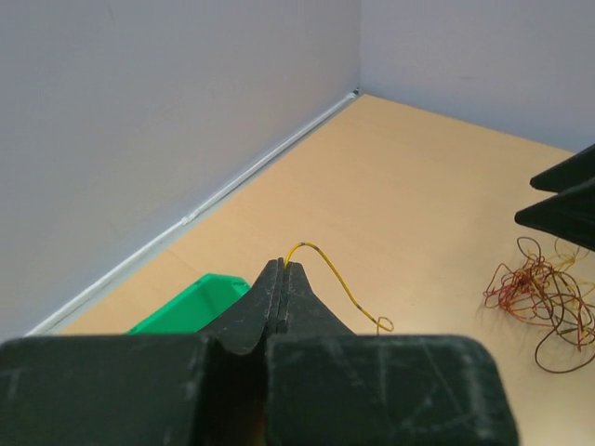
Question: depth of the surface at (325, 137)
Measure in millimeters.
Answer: 778 millimeters

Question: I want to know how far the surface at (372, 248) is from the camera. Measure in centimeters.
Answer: 56 centimeters

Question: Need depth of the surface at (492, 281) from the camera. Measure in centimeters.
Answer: 50 centimeters

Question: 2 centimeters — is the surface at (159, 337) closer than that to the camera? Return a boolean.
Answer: false

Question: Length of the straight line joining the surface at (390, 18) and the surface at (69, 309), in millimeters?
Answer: 802 millimeters

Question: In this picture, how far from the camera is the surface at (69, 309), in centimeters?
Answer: 54 centimeters

